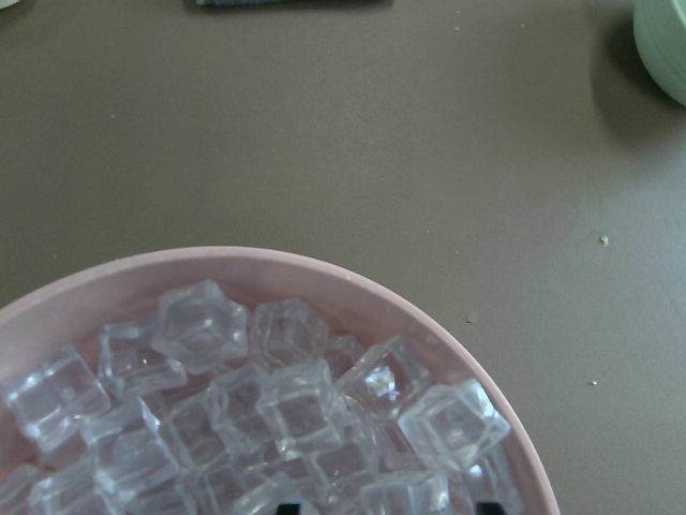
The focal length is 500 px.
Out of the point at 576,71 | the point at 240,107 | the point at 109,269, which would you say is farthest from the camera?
the point at 576,71

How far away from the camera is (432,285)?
0.264m

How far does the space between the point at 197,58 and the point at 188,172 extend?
6.7cm

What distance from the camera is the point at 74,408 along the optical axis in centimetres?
16.2

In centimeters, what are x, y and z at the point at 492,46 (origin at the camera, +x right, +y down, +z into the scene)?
(9.3, -13.2, 31.2)

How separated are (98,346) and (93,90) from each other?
15.1cm

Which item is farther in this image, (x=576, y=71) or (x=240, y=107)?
(x=576, y=71)

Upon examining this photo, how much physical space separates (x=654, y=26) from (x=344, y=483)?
303mm

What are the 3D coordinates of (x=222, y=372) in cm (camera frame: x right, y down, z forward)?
(-4.2, 4.1, 17.2)

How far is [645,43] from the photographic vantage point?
301 mm

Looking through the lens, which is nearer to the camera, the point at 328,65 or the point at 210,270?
the point at 210,270

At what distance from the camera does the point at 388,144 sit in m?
0.280

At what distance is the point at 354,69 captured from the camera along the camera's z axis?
0.288 metres

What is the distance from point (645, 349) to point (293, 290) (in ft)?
0.729

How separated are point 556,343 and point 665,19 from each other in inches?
7.59

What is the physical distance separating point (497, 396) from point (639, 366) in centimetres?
17.3

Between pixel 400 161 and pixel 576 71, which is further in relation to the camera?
pixel 576 71

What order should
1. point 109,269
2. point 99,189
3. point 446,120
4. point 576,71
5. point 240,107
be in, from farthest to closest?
point 576,71 → point 446,120 → point 240,107 → point 99,189 → point 109,269

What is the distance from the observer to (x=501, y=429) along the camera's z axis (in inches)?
5.92

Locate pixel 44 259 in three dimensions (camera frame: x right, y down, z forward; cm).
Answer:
(-13.9, 0.1, 23.0)

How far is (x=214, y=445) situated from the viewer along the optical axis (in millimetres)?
170

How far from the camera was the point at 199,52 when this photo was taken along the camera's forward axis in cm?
27.2

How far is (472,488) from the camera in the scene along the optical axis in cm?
15.1
